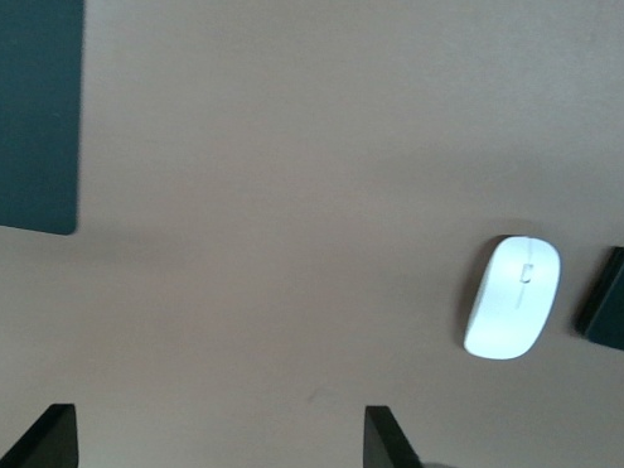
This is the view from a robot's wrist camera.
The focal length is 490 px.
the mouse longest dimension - 11.0 centimeters
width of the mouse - 6.0 centimeters
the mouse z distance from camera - 39.6 centimeters
